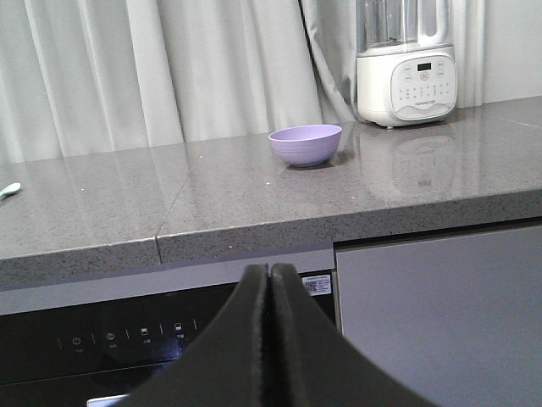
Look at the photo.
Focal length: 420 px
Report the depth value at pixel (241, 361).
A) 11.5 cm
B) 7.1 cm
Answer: B) 7.1 cm
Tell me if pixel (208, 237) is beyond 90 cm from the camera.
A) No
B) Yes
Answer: A) No
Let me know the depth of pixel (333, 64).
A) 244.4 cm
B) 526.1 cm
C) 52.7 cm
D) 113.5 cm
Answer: D) 113.5 cm
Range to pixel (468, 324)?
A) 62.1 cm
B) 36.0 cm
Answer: A) 62.1 cm
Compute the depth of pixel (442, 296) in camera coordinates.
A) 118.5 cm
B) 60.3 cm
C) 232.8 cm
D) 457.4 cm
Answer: B) 60.3 cm
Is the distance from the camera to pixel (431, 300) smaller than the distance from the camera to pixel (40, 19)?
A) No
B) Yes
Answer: B) Yes
